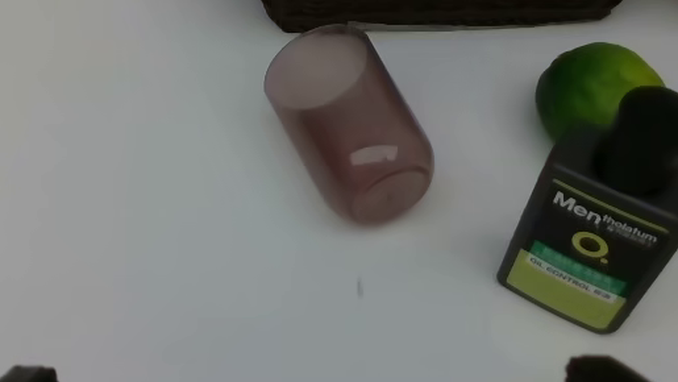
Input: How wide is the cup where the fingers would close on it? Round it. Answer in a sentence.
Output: The real width of the cup is roughly 6cm.
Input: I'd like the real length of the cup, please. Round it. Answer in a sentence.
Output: The overall length of the cup works out to 11cm.
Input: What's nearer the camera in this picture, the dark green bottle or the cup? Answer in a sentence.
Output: Of the two, the dark green bottle and the cup, the one nearest the camera is the dark green bottle.
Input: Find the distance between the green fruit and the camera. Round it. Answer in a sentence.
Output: From the lens, the green fruit is about 44cm away.
